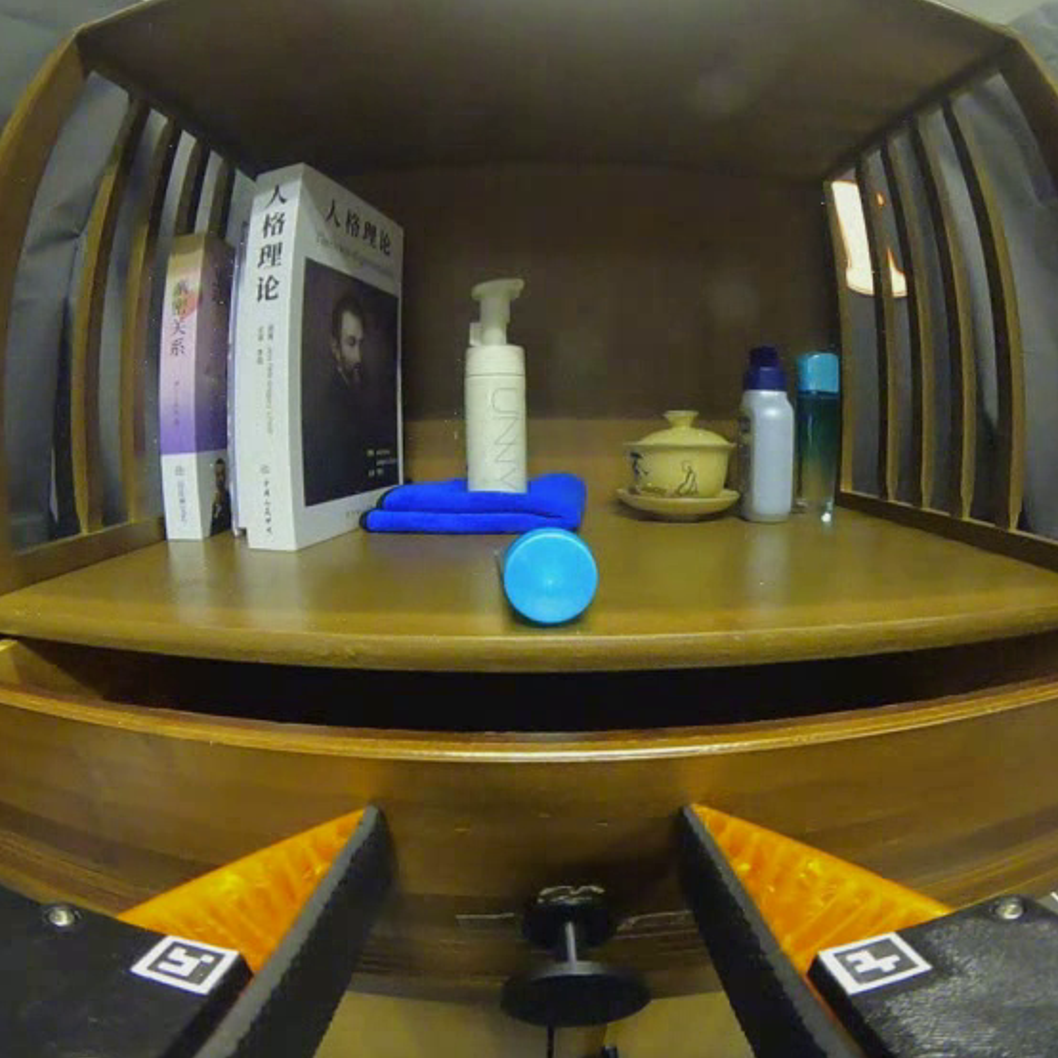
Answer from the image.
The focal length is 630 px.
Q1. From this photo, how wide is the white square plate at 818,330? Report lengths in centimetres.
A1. not found

Q2. Give the pixel coordinates of a blue tube.
A2. 547,577

Q3. Give the pixel coordinates of the tabletop.
A3. 822,594

Q4. Find the drawer. Give the pixel, then the depth in centimetres.
A4. 209,774, 14.0 cm

